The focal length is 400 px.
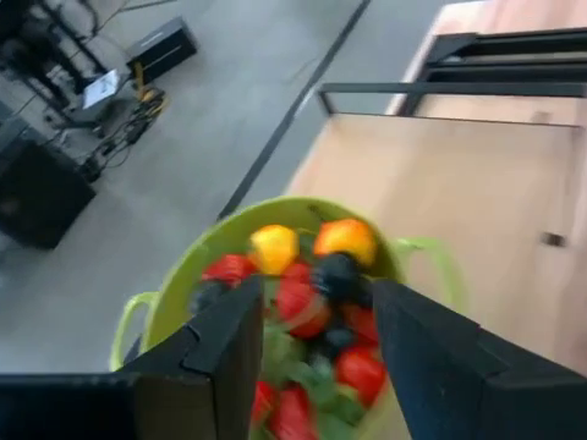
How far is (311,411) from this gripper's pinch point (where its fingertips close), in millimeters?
88

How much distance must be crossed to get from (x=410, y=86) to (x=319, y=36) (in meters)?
2.36

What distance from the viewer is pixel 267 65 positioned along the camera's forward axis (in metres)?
2.53

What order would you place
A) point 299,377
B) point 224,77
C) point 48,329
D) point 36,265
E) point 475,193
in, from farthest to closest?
point 224,77 > point 36,265 > point 48,329 > point 475,193 > point 299,377

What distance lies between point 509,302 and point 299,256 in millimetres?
121

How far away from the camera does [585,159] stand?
408 mm

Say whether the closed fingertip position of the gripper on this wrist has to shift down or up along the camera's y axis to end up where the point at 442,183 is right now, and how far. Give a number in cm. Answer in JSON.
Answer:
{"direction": "up", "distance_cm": 4.6}

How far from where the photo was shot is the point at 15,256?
8.116ft

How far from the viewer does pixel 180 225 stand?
78.70 inches

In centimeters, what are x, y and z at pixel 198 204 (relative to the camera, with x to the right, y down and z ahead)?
(-49.1, -7.8, 203.5)

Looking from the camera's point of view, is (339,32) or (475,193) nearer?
(475,193)

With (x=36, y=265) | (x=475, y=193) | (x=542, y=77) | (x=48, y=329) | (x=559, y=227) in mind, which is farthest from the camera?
(x=36, y=265)

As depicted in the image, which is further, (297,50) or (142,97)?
(142,97)

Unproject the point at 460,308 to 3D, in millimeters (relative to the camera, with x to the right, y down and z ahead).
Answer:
(69, 37, 165)

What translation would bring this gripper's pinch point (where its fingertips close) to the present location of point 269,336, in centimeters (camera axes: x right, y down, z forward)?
(-1.9, 3.6, 8.0)

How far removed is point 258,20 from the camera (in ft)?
9.66

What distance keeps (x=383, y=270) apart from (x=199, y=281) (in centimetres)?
10.6

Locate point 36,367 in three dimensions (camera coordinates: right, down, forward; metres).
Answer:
(-1.228, 0.703, 1.832)

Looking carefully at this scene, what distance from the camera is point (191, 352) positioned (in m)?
0.06

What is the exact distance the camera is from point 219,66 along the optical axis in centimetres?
278.2

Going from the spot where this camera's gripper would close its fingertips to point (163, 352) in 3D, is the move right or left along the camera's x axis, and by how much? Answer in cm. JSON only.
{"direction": "left", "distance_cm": 2.9}

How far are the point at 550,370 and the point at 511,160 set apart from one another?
25.1 centimetres

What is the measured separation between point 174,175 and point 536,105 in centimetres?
205.4

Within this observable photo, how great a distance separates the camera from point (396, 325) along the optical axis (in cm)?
9.0

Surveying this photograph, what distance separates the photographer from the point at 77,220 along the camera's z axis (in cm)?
241.9

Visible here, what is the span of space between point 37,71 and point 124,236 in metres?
1.57
